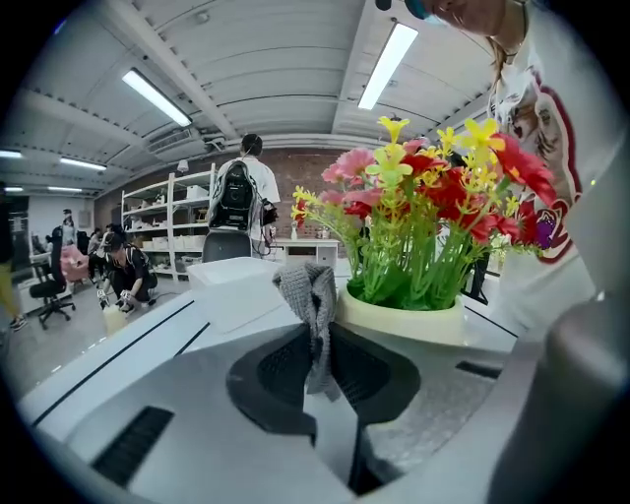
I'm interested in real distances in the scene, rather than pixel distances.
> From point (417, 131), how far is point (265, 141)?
2946 mm
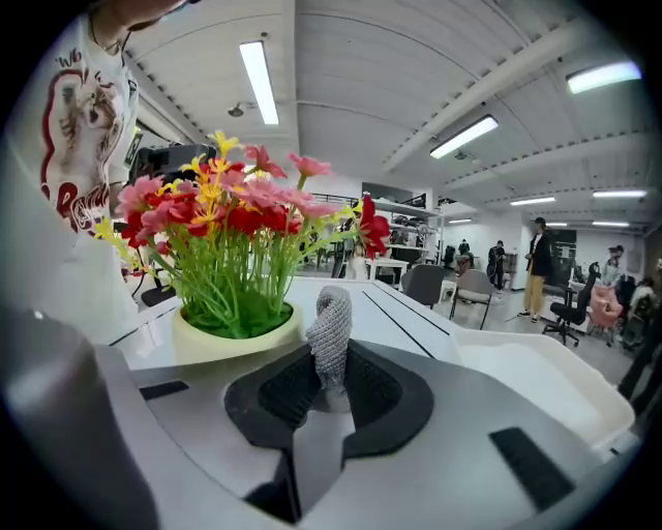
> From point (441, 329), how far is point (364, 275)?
2051 mm
